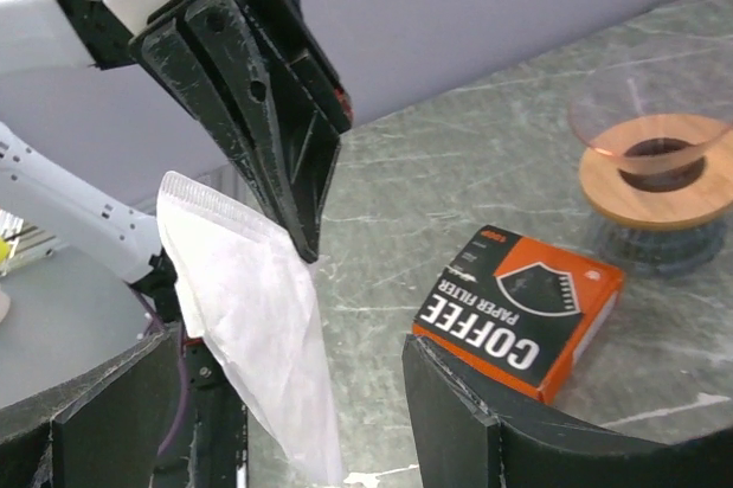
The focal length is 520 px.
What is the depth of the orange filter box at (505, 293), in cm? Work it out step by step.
Real size ≈ 13.9 cm
Opposite edges: (451, 262), (588, 343)
Size in pixels = √((588 - 451)² + (343 - 262)²) = 159 px
Depth = focal length · real size / size in pixels = 520 · 13.9 / 159 = 45.5 cm
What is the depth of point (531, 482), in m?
0.062
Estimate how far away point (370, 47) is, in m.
0.702
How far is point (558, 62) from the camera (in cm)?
68.3
